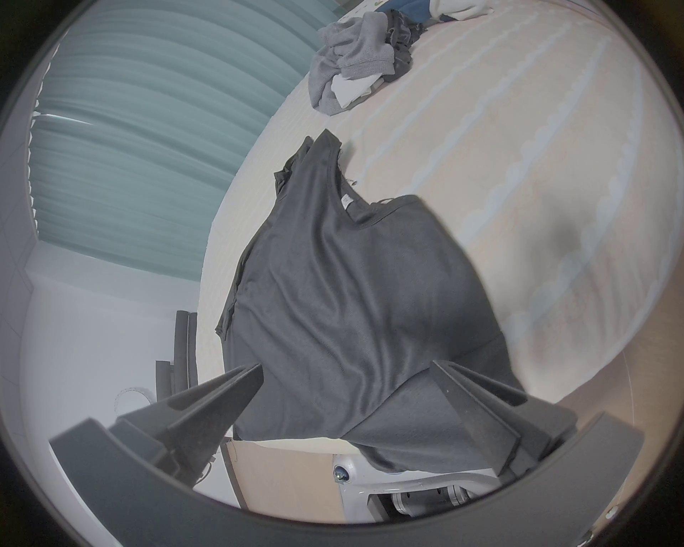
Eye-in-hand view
Question: For my depth test, please say which of the surface at x=364, y=104 and the surface at x=347, y=296 is the farther object.
Answer: the surface at x=364, y=104

Question: For my depth test, please say which of the surface at x=200, y=323 and the surface at x=331, y=432 is the farther object.
Answer: the surface at x=200, y=323

Question: For my depth test, please say which of the surface at x=295, y=357 and the surface at x=461, y=209 is the farther object.
Answer: the surface at x=295, y=357

Question: What's the camera depth reading for the surface at x=298, y=270?
Answer: 25 centimetres

Question: What's the distance between the surface at x=364, y=104 and the surface at x=331, y=432?
Answer: 48 centimetres

